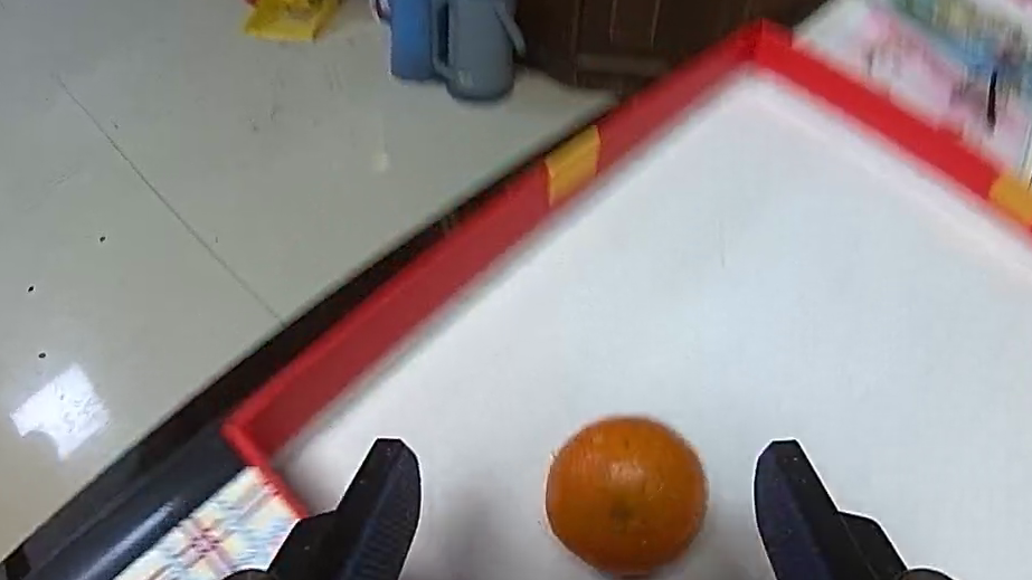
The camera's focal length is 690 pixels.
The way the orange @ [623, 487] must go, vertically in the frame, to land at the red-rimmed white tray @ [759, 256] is up.
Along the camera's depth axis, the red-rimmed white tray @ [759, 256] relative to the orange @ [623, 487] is farther.
